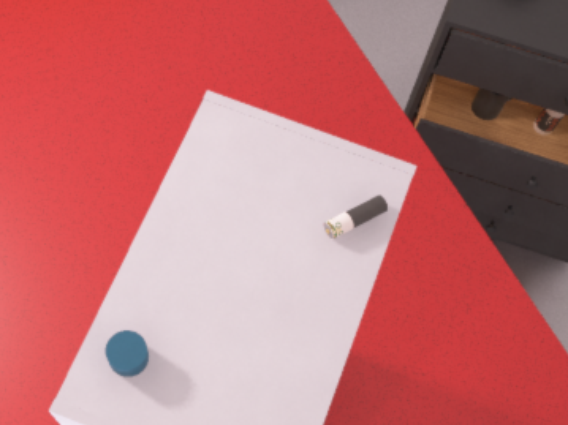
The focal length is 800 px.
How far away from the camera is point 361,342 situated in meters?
1.407

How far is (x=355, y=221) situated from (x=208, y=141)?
0.577ft

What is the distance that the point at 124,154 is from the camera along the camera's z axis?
1540mm

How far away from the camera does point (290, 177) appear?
2.702 feet

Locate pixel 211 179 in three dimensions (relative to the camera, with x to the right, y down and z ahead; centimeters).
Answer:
(-7.4, -3.3, 81.5)

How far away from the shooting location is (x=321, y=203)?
813 mm

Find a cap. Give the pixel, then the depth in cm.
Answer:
(127, 353), 70.0 cm

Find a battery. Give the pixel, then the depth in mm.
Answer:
(355,217), 789 mm

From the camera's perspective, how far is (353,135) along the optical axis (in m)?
1.603

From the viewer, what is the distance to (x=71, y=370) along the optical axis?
71.3 centimetres

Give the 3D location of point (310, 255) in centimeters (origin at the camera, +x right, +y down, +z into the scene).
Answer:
(2.6, 4.2, 78.6)

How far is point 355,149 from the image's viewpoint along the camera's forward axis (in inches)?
33.27

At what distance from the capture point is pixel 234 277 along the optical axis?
768 mm
